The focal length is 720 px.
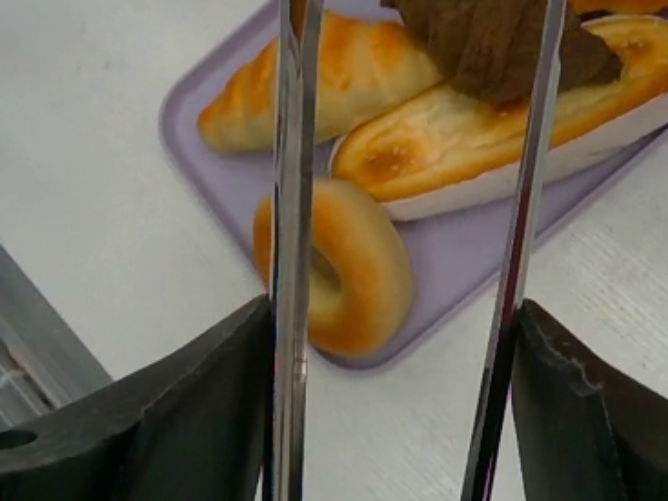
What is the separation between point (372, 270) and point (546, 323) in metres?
0.23

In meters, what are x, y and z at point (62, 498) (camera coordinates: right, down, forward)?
(-0.023, 0.021, 0.064)

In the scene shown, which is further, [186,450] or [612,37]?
[612,37]

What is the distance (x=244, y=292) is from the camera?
438mm

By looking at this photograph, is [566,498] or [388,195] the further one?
[388,195]

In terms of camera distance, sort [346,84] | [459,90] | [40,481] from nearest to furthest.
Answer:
[40,481] → [459,90] → [346,84]

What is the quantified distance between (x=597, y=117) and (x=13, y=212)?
0.38 m

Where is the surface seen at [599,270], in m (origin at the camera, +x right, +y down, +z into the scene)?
(0.145, 0.011, 0.374)

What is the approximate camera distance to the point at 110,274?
46.9 cm

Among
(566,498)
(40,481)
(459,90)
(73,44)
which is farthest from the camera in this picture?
(73,44)

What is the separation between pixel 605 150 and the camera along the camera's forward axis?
0.36m

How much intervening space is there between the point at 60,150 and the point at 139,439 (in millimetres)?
449

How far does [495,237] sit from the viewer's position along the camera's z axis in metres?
0.39

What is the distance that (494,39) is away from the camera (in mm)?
308

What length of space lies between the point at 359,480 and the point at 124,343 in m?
0.17

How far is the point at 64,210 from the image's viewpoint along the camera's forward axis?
0.48 meters

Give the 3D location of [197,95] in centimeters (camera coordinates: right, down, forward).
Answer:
(-8.5, -9.8, 46.2)

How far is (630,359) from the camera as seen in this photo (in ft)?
1.19

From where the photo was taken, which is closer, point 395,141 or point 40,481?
point 40,481

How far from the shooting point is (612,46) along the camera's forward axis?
346 millimetres

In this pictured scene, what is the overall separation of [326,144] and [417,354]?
128 mm

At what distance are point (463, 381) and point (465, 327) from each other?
3.0 centimetres

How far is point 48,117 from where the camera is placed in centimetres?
49.9
